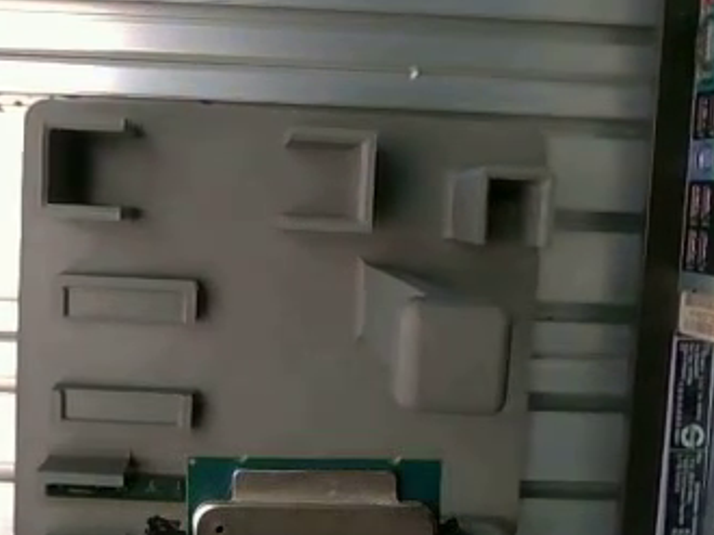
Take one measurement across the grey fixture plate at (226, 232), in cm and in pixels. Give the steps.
Real size ≈ 21.5 cm
Opposite edges: (21, 342), (527, 356)
Size in pixels = √((527 − 21)² + (356 − 342)²) = 506 px
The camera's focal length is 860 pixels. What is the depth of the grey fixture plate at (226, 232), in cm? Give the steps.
Depth = focal length × real size / size in pixels = 860 × 21.5 / 506 = 36.5 cm
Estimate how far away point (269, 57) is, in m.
0.358
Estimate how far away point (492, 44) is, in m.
0.359
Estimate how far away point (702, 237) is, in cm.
33.6
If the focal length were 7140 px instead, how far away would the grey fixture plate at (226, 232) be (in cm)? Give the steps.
Depth = focal length × real size / size in pixels = 7140 × 21.5 / 506 = 303.4 cm
